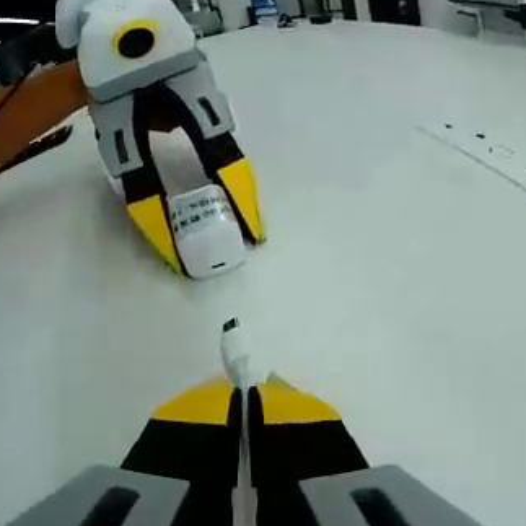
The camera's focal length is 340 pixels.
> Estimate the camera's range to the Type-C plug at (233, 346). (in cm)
Roughly 14.3 centimetres.
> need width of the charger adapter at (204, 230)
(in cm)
The charger adapter at (204, 230): about 3.6 centimetres.
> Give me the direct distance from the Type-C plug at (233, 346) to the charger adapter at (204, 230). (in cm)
About 6.3 centimetres.
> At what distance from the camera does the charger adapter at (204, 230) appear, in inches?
Roughly 7.1 inches from the viewpoint.
